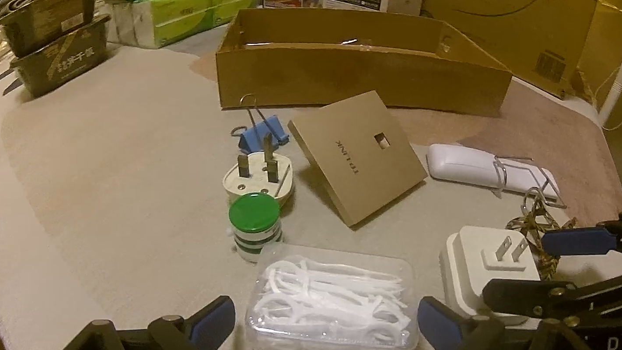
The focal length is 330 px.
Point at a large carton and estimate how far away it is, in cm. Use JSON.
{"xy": [524, 1], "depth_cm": 38.9}
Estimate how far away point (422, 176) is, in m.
0.26
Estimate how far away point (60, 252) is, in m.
0.18
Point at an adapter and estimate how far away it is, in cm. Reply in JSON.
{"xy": [478, 254], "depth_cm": 18.3}
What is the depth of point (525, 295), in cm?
13.5
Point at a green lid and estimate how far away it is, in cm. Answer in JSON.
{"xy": [254, 211], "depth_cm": 18.7}
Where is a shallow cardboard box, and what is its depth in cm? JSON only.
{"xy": [288, 57], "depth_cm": 28.0}
